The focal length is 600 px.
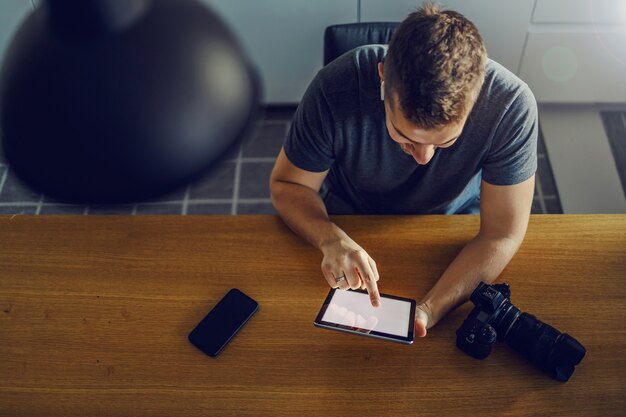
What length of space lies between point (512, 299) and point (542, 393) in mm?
193

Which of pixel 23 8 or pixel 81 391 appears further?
pixel 23 8

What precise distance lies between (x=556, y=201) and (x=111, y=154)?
6.59 feet

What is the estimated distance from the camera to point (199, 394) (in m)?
1.08

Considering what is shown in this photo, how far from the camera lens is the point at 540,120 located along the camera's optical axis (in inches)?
92.6

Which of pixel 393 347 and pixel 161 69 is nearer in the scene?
pixel 161 69

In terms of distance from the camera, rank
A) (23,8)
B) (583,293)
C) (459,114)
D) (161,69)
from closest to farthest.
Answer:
(161,69) → (459,114) → (583,293) → (23,8)

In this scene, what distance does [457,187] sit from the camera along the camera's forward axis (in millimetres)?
1345

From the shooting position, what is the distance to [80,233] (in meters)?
1.30

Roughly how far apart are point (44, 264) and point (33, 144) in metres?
0.91

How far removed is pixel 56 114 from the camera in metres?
0.43

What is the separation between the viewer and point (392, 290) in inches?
47.2

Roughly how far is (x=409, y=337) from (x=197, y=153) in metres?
0.72

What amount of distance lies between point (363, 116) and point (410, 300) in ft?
1.25

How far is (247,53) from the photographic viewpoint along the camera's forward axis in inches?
20.1

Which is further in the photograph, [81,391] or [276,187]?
[276,187]

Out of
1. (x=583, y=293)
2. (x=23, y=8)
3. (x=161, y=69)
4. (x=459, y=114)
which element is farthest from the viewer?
(x=23, y=8)

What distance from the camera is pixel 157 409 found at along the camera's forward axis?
107 cm

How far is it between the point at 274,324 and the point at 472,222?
0.48 metres

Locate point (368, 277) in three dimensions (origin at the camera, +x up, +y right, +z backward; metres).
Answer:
(-0.13, 0.10, -1.13)

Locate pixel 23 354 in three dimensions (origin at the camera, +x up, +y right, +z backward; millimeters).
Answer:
(-279, -554, -1146)

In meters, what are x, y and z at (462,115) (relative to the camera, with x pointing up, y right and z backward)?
(0.16, 0.25, -1.01)

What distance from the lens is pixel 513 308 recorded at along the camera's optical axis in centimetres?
110
